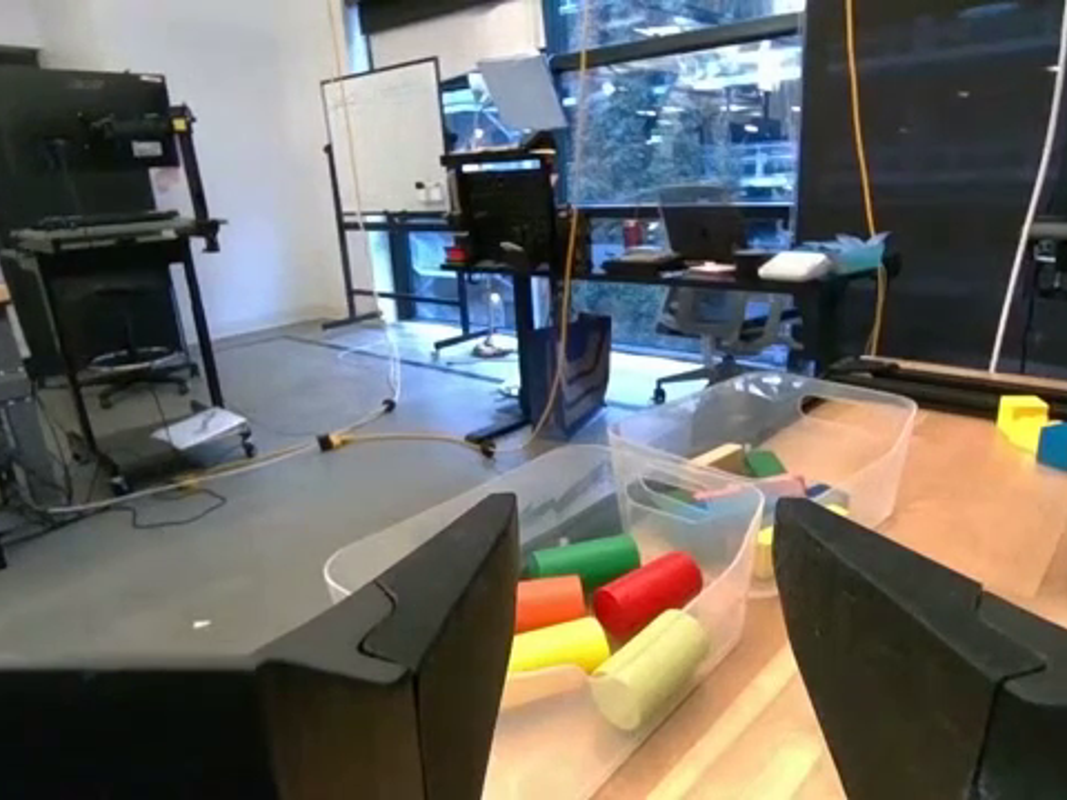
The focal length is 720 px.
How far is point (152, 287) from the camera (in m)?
2.95
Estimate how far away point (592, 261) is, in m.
2.57
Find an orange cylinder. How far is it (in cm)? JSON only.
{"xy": [550, 596], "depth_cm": 37.8}
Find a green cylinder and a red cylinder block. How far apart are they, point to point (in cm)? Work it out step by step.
Green cylinder: pixel (599, 558), depth ≈ 41.1 cm
Red cylinder block: pixel (659, 587), depth ≈ 38.7 cm
Gap across the image ≈ 3.3 cm
Depth gap = 41.1 − 38.7 = 2.4 cm
Straight-line distance = √(gap across the image² + depth gap²) = √(3.3² + 2.4²) = 4.1 cm
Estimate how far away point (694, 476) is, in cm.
40.5
